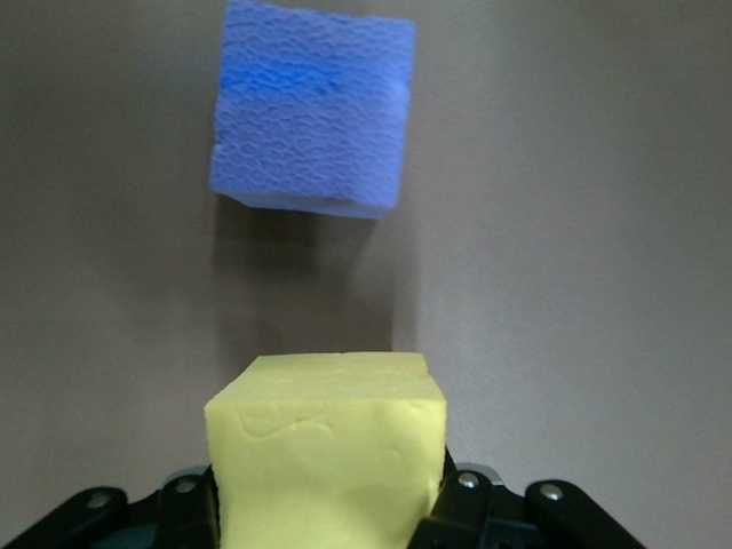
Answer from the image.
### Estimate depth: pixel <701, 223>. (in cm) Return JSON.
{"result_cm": 20.4}

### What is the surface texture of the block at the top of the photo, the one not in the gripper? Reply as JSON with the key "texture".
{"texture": "bumpy, wrinkled"}

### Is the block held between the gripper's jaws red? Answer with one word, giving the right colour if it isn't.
Yellow

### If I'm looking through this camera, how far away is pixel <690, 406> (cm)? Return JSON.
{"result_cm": 21.0}

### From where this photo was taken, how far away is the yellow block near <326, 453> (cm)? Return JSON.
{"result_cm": 10.9}

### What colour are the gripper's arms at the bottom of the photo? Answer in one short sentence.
The gripper's arms are black.

